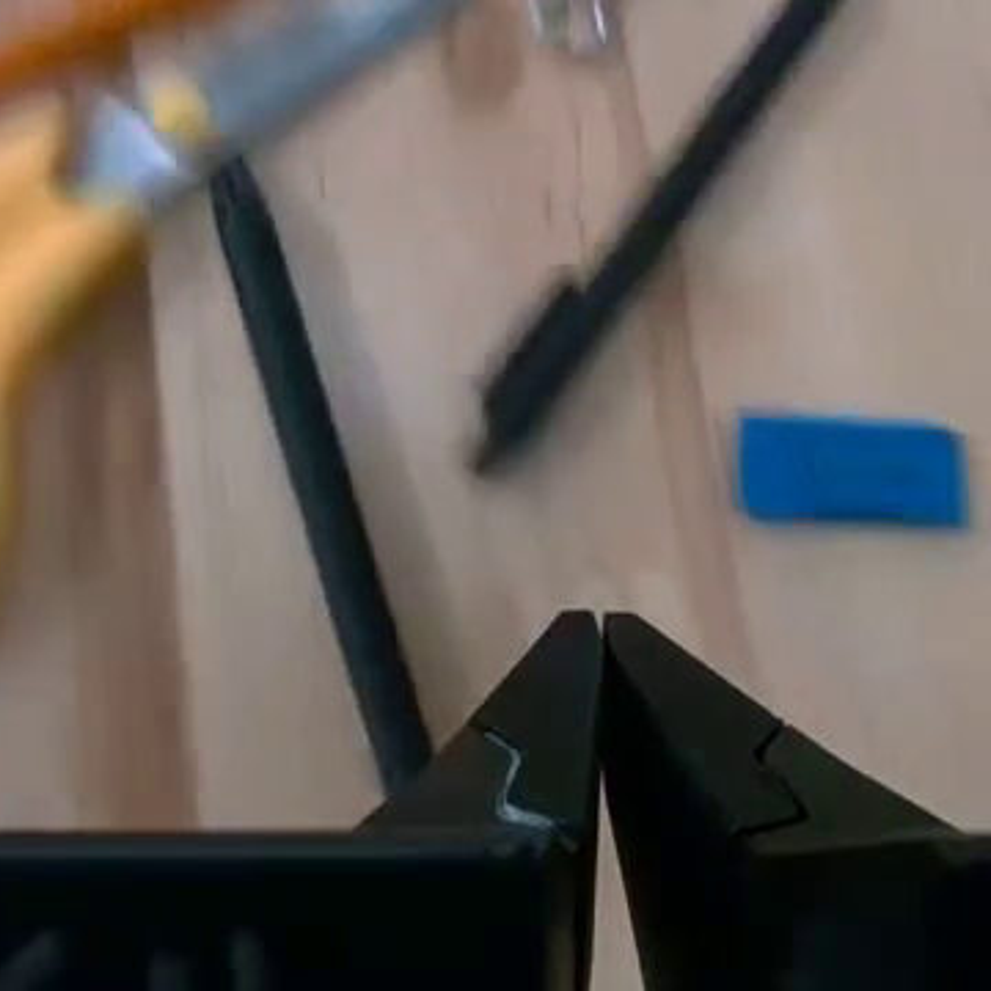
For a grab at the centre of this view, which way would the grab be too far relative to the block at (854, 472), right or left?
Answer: Left
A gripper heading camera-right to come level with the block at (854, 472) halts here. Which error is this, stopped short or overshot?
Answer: Stopped short
